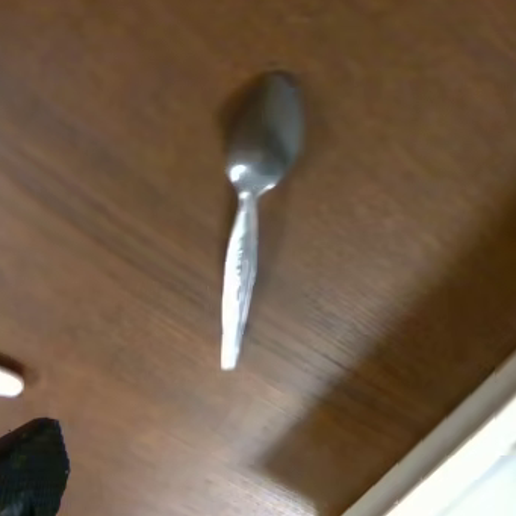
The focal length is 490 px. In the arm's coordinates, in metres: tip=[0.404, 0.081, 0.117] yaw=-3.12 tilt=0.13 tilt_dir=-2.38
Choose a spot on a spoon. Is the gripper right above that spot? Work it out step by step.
Spoon: at (248, 208)
Where the gripper would land: (272, 241)
Offset right in the picture ≈ -0.010 m
Offset up in the picture ≈ 0.015 m
Picture right, in the arm's axes = (cos(yaw), sin(yaw)) = (cos(-3.12), sin(-3.12)) = (-1.000, -0.022)
Picture up, in the arm's axes = (-sin(yaw), cos(yaw)) = (0.022, -1.000)
Move = offset right * picture right + offset up * picture up = -0.010 * (-1.000, -0.022) + 0.015 * (0.022, -1.000) = (0.010, -0.015) m
Goal = tip + move = (0.404, 0.081) + (0.010, -0.015) = (0.414, 0.066) m
Length of the move = sqrt(0.010^2 + (-0.015)^2) = 0.018 m
Lined up (within 0.02 m)? 0.018 < 0.02, so yes
